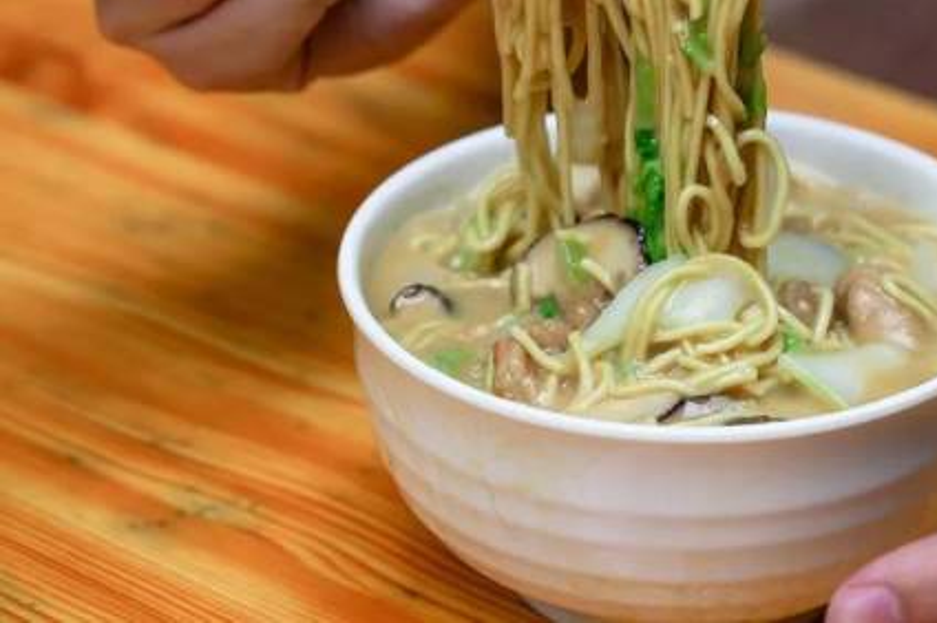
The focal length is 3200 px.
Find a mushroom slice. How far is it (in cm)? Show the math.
Position in the image: (575, 270)
Edge pixels: (531, 297), (641, 233)
Apparent size = sqrt((641 - 531)**2 + (297 - 233)**2) = 127 px
Real size ~ 3.0 cm
Depth = focal length * real size / apparent size = 3200 * 3.0 / 127 = 75.6 cm
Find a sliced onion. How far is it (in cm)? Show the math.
Position in the image: (840, 372)
Edge pixels: (792, 376), (907, 356)
Apparent size = sqrt((907 - 792)**2 + (376 - 356)**2) = 117 px
Real size ~ 2.6 cm
Depth = focal length * real size / apparent size = 3200 * 2.6 / 117 = 71.1 cm
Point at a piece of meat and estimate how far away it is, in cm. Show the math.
Position in the image: (876, 310)
Edge pixels: (840, 279), (916, 345)
Apparent size = sqrt((916 - 840)**2 + (345 - 279)**2) = 101 px
Real size ~ 2.3 cm
Depth = focal length * real size / apparent size = 3200 * 2.3 / 101 = 72.9 cm
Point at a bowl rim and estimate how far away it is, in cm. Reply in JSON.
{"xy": [690, 436], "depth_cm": 65.9}
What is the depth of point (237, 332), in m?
0.827
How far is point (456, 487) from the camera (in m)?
0.688
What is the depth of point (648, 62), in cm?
74.9
